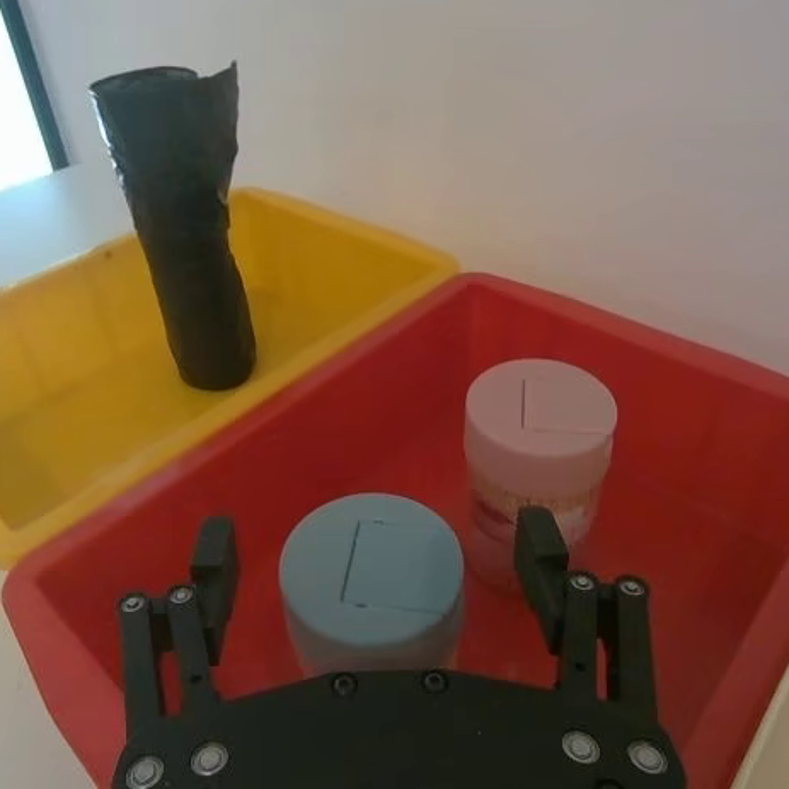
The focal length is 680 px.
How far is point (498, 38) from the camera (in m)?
0.33
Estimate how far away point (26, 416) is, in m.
0.37
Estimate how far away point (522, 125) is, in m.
0.35
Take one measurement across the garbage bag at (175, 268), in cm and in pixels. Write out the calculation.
Physical size ≈ 15.8 cm
Edges: (163, 67), (183, 378)
Size in pixels = √((183 − 163)² + (378 − 67)²) = 312 px
